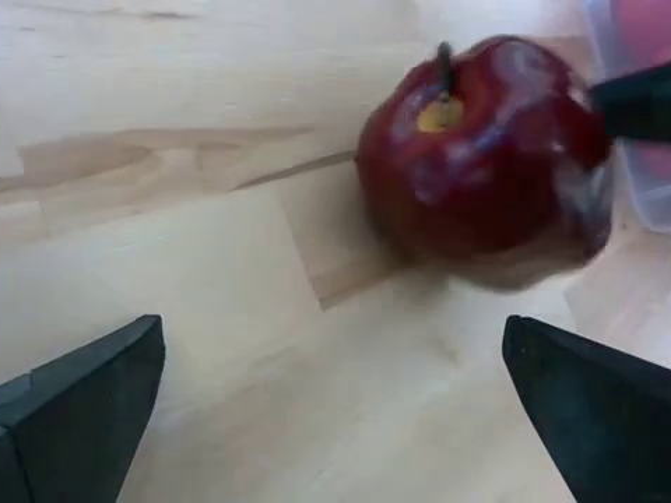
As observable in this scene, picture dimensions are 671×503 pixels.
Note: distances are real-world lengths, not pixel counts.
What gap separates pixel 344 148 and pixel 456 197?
0.05 meters

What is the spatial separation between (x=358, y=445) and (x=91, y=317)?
8.6 cm

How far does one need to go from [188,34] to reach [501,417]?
0.582 ft

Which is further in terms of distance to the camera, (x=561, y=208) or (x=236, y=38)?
(x=236, y=38)

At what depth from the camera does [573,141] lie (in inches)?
4.82

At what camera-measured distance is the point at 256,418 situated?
121 millimetres

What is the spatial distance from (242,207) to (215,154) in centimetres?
1.7

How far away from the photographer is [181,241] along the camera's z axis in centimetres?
11.9

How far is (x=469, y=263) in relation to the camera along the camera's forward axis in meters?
0.14

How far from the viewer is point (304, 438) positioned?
0.13 meters

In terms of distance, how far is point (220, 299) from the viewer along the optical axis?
122 millimetres

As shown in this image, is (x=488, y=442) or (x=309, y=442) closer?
(x=309, y=442)

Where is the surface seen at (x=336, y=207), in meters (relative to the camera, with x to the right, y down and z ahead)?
(0.000, -0.015, 0.155)

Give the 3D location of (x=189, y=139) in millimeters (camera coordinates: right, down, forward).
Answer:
(-42, -32, 127)

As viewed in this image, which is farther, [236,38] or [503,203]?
[236,38]

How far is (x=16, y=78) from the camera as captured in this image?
10.3cm

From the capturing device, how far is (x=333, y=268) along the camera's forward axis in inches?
5.82

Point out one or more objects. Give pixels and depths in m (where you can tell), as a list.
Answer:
- apple (481, 140): 0.119 m
- clear basket (670, 179)
